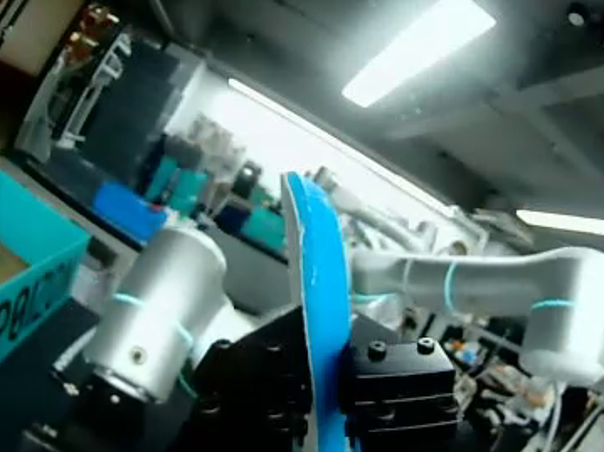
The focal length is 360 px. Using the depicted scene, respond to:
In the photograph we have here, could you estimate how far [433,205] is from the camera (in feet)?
14.714

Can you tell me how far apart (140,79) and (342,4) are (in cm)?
183.3

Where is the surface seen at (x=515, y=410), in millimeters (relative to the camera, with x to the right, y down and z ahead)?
(1351, 1267, 1795)

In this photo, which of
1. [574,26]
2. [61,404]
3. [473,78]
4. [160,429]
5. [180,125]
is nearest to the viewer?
[61,404]

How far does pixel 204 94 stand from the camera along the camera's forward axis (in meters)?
4.240

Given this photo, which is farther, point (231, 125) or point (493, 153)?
point (231, 125)

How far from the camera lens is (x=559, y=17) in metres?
1.480

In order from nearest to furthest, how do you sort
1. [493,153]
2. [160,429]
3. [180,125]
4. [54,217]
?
1. [160,429]
2. [54,217]
3. [493,153]
4. [180,125]

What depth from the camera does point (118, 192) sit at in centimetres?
141.8

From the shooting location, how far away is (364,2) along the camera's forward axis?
8.111 feet

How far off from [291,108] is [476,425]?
12.624 ft

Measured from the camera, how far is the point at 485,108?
2.597m

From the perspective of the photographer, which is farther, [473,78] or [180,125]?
[180,125]

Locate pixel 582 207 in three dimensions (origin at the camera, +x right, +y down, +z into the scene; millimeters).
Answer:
(3251, -110, 3198)

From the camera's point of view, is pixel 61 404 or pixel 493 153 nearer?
pixel 61 404

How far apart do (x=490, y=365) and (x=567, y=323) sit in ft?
6.416

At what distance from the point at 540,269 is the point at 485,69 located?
2.642m

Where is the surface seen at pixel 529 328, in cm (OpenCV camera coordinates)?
(29.6, 14.6, 39.1)

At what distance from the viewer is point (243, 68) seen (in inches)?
165.14

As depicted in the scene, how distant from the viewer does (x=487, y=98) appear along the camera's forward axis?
2.481 m

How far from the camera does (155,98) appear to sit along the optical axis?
2.016 metres

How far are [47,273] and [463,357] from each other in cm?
229.1

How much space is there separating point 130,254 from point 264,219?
5.439 ft
